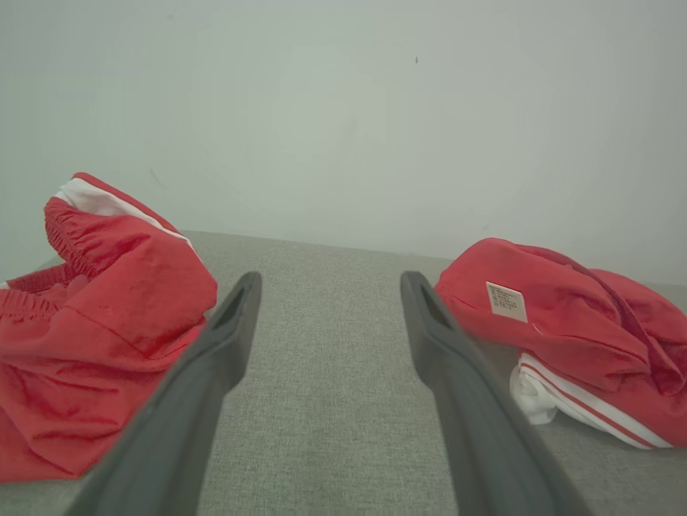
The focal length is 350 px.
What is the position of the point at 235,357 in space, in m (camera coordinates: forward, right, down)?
(0.082, -0.026, 0.024)

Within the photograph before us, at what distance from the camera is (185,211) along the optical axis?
0.61 m

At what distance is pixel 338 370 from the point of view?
254mm

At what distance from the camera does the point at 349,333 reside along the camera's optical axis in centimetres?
29.3

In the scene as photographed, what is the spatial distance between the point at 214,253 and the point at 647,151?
71.9 cm

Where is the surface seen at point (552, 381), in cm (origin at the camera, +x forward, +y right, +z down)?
(23.5, 14.3, 8.5)

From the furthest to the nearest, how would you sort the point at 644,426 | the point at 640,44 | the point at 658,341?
the point at 640,44 > the point at 658,341 > the point at 644,426

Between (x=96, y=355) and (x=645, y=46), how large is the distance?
786mm

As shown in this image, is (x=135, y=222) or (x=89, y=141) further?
(x=89, y=141)

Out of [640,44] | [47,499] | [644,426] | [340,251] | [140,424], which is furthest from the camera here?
[640,44]

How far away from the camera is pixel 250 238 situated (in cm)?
45.9

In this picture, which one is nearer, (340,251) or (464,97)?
(340,251)

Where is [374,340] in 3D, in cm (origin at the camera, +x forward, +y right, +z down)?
(28.8, 2.6, 6.9)

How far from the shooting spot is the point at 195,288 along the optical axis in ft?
0.79

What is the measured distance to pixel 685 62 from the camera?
1.768ft

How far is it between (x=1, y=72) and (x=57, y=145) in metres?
0.13

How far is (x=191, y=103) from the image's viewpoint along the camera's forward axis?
0.54m

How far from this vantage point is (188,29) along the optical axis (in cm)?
50.2

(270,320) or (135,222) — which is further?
(270,320)

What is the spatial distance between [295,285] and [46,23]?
568 mm

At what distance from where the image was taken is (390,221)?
632 millimetres

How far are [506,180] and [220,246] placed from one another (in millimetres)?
486

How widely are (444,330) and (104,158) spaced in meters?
0.68
